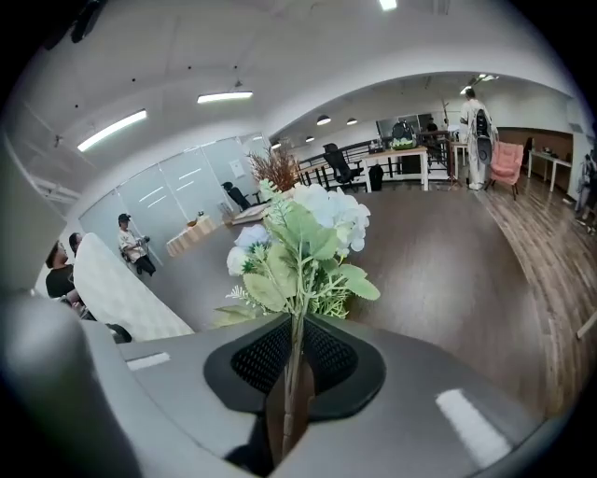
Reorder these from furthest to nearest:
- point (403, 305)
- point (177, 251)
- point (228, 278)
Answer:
point (177, 251)
point (228, 278)
point (403, 305)

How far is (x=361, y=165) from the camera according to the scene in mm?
2488

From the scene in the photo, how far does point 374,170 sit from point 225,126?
3.792m

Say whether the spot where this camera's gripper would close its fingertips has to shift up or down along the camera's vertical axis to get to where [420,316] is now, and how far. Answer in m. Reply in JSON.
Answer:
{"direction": "down", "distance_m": 0.024}

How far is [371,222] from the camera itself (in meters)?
0.293

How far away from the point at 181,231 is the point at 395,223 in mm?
3591

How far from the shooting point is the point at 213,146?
2747 mm

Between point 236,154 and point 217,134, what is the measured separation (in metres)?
0.713

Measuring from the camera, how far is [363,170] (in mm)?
2514

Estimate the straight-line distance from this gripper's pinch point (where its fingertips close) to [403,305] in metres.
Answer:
0.127

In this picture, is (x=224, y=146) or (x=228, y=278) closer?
(x=228, y=278)

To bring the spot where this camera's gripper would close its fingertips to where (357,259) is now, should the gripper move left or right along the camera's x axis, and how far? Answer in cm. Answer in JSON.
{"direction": "right", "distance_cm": 10.2}

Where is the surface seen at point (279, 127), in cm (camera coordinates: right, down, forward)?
(-56.5, -329.9, 333.9)

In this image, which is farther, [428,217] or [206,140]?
[206,140]

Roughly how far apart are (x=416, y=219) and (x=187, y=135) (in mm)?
4264

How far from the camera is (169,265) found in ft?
1.903

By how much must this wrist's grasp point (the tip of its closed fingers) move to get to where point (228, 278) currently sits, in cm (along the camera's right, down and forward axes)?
(-15.7, 2.9, 19.3)

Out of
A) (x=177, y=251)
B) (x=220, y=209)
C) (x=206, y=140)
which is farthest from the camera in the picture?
(x=206, y=140)

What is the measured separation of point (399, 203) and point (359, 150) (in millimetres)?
4556

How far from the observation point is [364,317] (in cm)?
13.8

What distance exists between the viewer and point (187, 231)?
1894 mm

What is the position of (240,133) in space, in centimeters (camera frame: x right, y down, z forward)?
(-162.8, -304.2, 314.6)

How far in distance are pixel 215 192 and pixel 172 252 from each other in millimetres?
1758

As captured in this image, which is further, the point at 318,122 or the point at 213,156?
the point at 318,122

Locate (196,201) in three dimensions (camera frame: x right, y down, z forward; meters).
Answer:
(-2.321, -0.948, 2.705)

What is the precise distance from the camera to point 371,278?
178 mm

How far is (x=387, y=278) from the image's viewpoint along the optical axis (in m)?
0.168
